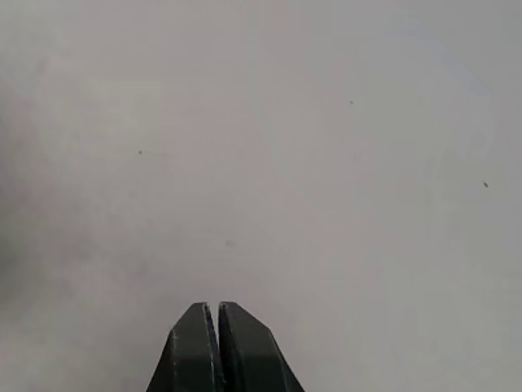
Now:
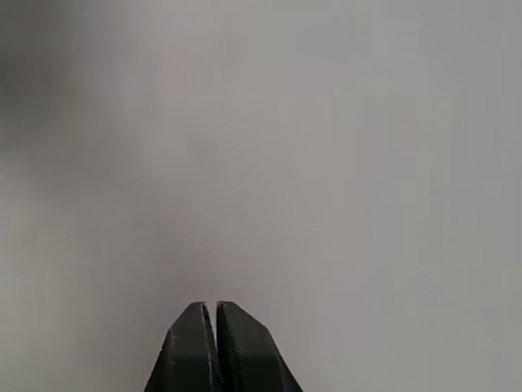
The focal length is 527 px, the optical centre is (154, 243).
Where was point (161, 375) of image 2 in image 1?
on the gripper
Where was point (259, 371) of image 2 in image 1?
on the gripper
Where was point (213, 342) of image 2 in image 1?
on the gripper
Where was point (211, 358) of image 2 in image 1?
on the gripper
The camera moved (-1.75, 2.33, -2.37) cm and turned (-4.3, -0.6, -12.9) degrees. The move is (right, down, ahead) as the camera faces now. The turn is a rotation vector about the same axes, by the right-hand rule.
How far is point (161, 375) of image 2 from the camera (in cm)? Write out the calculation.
Match in image 1: it moves with the camera, so can't triangulate
Depth: about 7.7 cm
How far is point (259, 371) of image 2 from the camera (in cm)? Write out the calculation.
Match in image 1: it moves with the camera, so can't triangulate
Depth: about 7.6 cm
